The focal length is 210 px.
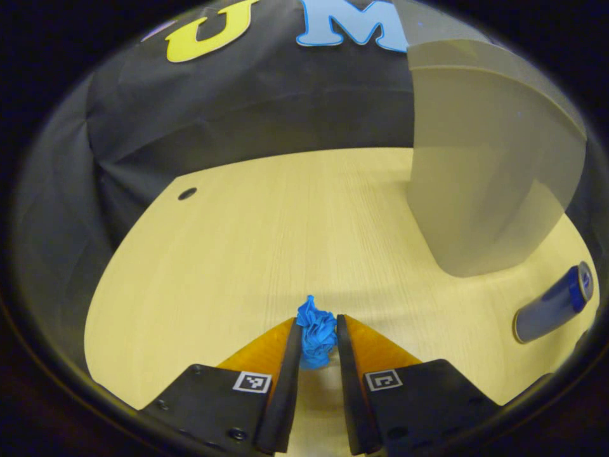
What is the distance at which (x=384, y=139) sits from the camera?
397mm

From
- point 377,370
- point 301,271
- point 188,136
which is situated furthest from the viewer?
point 188,136

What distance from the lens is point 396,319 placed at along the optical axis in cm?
15.7

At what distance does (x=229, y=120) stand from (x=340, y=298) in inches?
17.09

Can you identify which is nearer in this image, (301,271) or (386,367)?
(386,367)

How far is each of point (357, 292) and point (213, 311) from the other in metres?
0.166

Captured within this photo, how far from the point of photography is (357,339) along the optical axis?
9.1 cm

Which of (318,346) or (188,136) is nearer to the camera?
(318,346)

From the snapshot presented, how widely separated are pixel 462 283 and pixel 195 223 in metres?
0.419

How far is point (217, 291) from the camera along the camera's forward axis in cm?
22.8

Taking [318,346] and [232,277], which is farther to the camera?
[232,277]

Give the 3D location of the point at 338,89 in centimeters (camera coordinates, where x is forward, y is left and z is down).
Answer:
(29.9, -6.0, -30.2)

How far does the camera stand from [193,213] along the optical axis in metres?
0.360

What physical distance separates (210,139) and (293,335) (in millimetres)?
477

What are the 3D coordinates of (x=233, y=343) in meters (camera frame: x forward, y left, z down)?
(0.166, 0.075, 0.132)

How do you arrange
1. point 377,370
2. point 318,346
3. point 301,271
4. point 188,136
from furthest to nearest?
point 188,136 > point 301,271 > point 318,346 > point 377,370

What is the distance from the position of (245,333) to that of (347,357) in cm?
14.0

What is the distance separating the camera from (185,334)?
0.583 ft

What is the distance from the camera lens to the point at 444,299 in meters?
0.159

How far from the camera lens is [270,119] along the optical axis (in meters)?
0.366

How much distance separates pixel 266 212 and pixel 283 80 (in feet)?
0.959

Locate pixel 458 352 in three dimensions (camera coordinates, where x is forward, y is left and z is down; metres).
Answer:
(0.107, -0.135, 0.125)

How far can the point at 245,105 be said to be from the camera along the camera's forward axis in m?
0.334
